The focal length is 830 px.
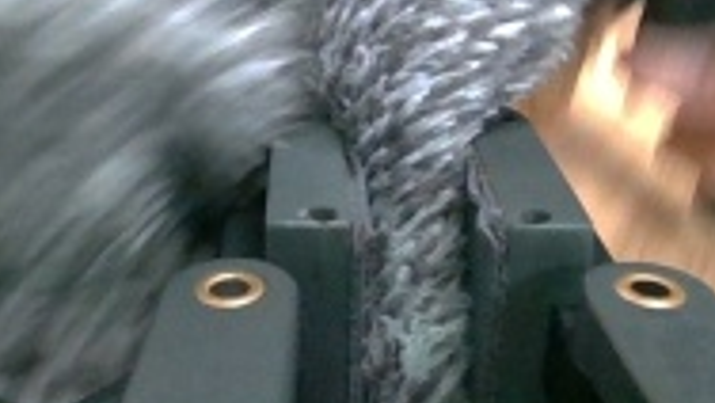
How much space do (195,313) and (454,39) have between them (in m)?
0.046

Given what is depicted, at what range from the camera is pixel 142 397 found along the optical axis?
0.203ft

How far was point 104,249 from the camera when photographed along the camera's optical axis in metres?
0.110

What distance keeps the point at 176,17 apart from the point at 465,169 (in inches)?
1.75

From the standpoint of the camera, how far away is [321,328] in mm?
85

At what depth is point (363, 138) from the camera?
0.099 meters

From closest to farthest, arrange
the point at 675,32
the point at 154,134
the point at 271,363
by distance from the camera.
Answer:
the point at 271,363 < the point at 154,134 < the point at 675,32

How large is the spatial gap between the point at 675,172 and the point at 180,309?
0.852ft

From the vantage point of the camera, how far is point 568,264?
8.4cm

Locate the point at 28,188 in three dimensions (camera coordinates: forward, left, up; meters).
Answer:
(0.107, 0.043, 0.002)

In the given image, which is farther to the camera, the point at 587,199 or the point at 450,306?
the point at 587,199

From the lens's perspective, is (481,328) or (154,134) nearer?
(481,328)

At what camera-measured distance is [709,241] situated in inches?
11.05

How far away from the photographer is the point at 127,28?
109 millimetres

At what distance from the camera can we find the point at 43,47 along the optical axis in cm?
10.6

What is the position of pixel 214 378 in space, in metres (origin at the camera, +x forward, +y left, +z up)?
(0.064, 0.011, -0.014)

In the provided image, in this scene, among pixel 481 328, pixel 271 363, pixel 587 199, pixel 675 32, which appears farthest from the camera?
pixel 587 199

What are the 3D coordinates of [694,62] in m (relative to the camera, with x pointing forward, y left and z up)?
(0.185, -0.075, 0.031)

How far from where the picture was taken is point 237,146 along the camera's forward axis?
0.333 ft

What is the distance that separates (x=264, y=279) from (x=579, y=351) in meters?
0.030

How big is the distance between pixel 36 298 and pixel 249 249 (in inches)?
1.40

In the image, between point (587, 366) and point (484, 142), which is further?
point (484, 142)

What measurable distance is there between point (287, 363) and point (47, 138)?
0.057 metres
